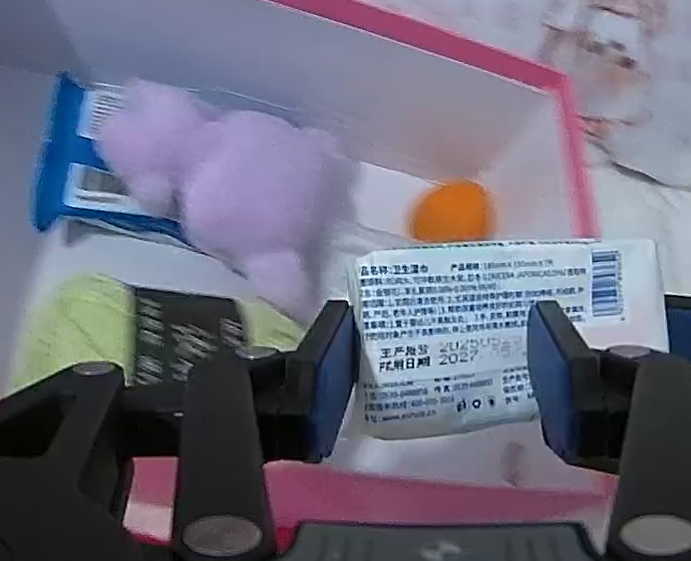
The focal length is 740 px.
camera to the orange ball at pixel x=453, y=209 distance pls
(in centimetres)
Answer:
37.4 cm
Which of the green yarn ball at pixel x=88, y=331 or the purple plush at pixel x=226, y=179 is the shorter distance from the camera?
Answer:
the green yarn ball
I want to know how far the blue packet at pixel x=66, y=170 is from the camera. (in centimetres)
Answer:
31.3 cm
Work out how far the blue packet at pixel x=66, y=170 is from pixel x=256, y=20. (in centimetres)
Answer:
10.9 cm
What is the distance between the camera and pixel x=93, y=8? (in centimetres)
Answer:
31.6 cm
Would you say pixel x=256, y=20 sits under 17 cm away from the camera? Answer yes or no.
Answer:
no
